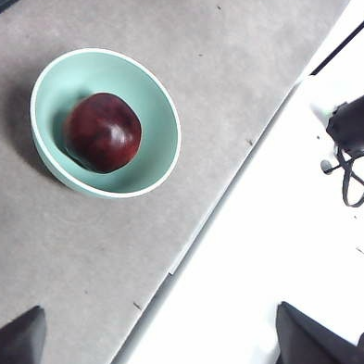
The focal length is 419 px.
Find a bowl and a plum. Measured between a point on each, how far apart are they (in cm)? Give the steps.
Bowl: pixel (161, 169), depth: about 34.4 cm
Plum: pixel (102, 131), depth: about 31.5 cm
Offset in the image plane: about 5.1 cm
Depth offset = 34.4 - 31.5 = 2.9 cm
Straight-line distance = sqrt(offset in the image plane^2 + depth offset^2) = sqrt(5.1^2 + 2.9^2) = 5.9 cm
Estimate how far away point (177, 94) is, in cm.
42.7
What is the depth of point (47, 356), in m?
0.316
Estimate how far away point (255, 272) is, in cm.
42.0
